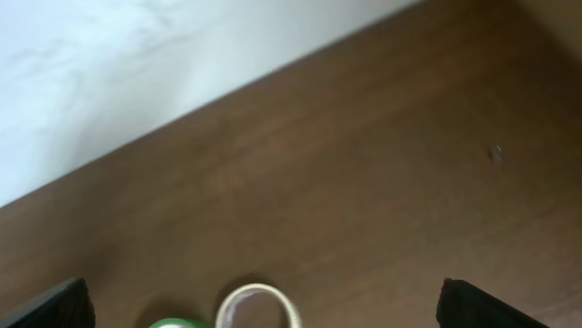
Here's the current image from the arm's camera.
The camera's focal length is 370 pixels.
how far away is the point at (139, 311) from the camera in this shot
Report lengths in mm.
449
Where along the depth axis is the point at (410, 60), counting from the camera, in mm?
504
The point at (327, 172) vs the point at (165, 147), which is nearer the lens?
point at (327, 172)
The point at (353, 118) — depth, in mm?
489
Judging from the image, how far is the point at (321, 142) from the point at (165, 147), in mm?
235
Distance of the point at (298, 154) from the lens, in mm?
486
